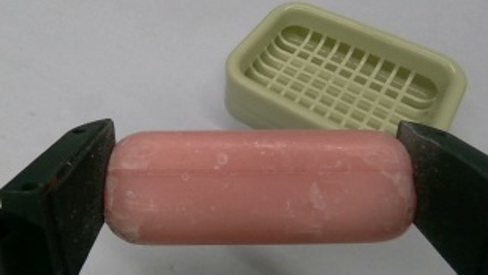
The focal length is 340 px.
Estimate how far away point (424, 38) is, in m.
0.25
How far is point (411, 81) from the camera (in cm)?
20.7
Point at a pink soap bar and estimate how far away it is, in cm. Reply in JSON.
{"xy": [258, 187], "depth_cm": 8.1}
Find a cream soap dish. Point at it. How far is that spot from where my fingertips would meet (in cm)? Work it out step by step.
Where the fingertips would meet: pixel (252, 146), depth ~ 11.2 cm
Cream soap dish: pixel (345, 71), depth ~ 21.7 cm
Ahead = object depth - fingertip depth = 21.7 - 11.2 = 10.5 cm
Right of the fingertips ~ 6.7 cm
Down from the fingertips ~ -4.1 cm
Distance = sqrt(ahead**2 + right**2 + down**2) = sqrt(10.5**2 + 6.7**2 + (-4.1)**2) = 13.1 cm
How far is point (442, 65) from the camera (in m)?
0.19
